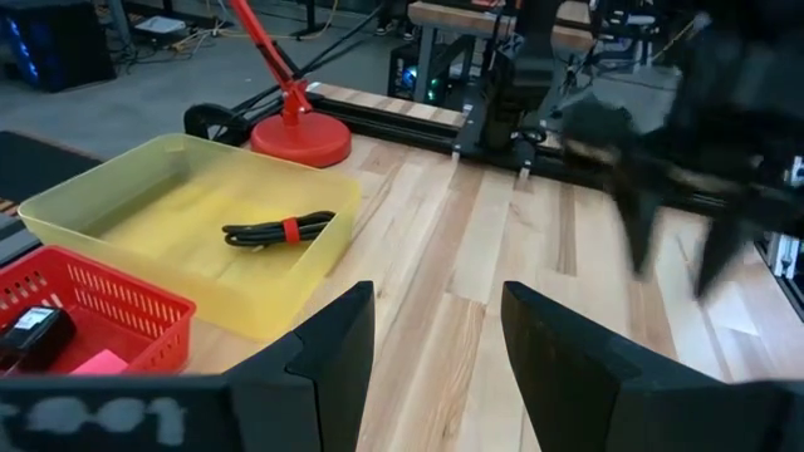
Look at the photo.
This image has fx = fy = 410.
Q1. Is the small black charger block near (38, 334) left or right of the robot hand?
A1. Left.

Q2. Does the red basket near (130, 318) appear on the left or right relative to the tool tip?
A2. Left.

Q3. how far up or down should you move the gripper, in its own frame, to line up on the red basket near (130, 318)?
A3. 12.3 cm down.

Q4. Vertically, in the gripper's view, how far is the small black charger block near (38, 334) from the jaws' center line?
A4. 11.4 cm down.

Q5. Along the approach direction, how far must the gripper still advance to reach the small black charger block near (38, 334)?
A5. 14.9 cm.

